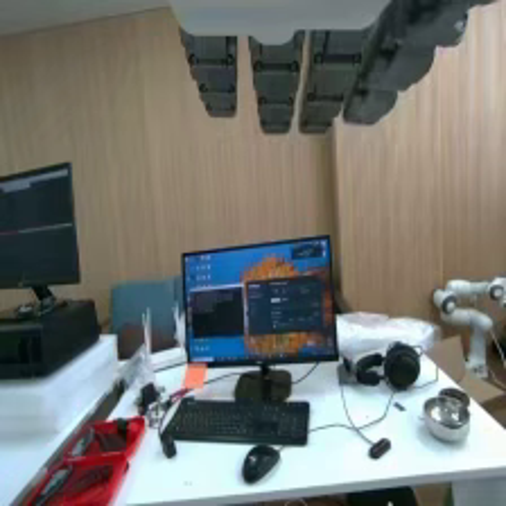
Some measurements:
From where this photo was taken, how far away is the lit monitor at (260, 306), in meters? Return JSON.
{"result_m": 1.105}

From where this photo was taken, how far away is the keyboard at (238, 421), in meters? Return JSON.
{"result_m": 0.954}

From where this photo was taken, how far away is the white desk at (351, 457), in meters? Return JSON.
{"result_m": 0.792}

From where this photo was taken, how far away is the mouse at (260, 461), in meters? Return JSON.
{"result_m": 0.772}

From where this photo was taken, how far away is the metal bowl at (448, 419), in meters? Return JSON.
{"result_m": 0.802}

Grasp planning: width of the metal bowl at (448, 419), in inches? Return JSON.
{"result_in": 4.1}

